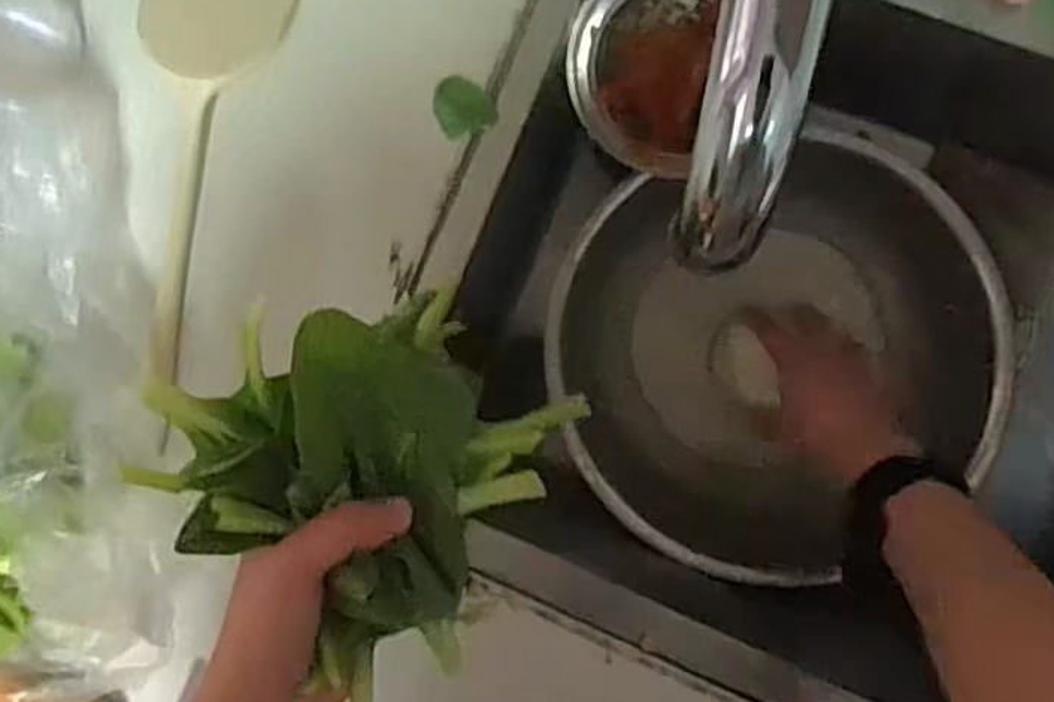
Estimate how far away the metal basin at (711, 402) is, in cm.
63.7
